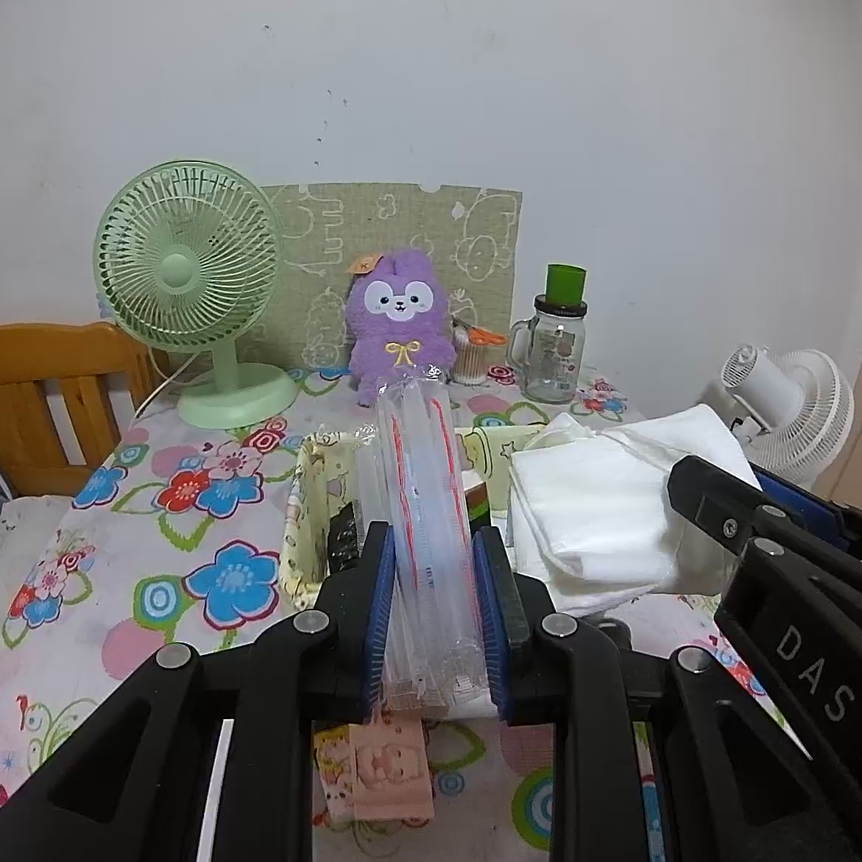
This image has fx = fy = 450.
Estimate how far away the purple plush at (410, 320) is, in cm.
61.6
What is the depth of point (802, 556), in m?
0.063
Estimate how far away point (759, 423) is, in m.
0.686
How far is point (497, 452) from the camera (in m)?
0.367
